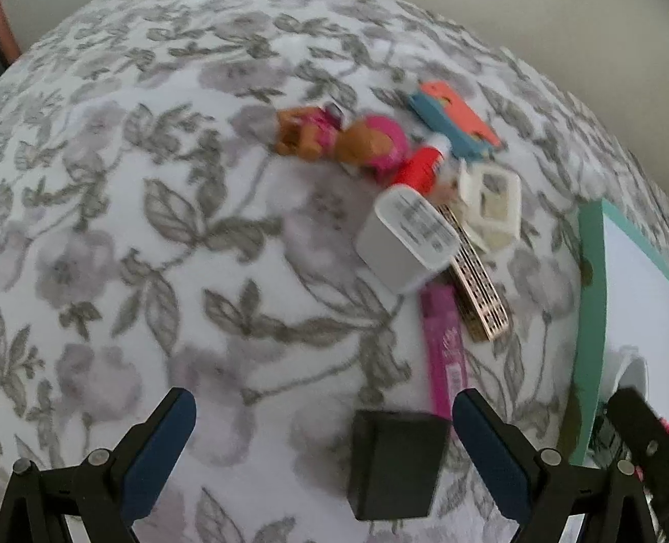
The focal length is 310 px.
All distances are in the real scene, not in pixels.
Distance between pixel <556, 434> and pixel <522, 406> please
0.044 m
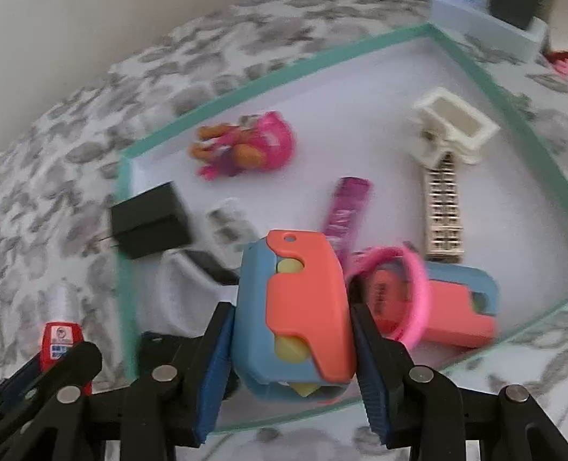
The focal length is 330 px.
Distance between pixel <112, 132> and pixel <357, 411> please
0.344 m
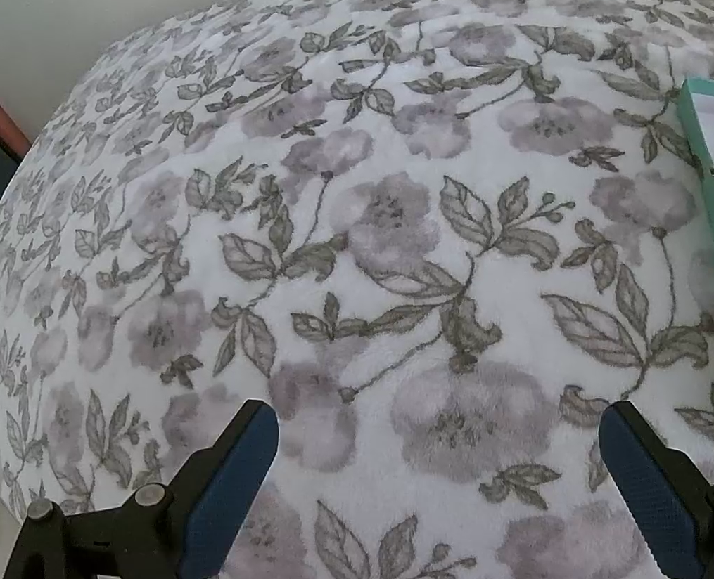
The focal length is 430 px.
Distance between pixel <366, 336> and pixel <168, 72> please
0.455 m
